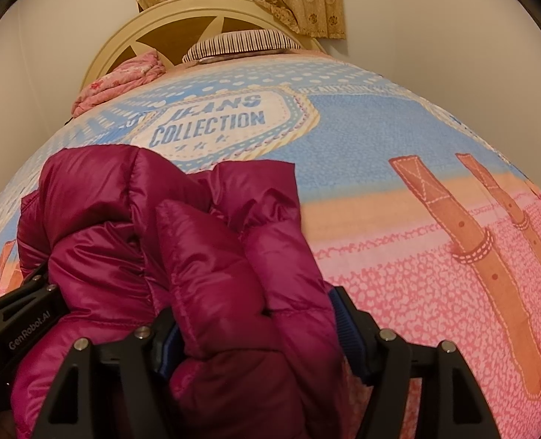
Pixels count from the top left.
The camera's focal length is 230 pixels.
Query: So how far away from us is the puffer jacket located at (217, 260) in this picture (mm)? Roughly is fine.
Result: Around 86 mm.
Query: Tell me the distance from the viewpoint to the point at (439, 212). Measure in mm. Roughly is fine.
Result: Around 155 mm.
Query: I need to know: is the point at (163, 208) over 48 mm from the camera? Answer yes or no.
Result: Yes.
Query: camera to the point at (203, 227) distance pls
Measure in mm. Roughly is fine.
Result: Around 95 mm.
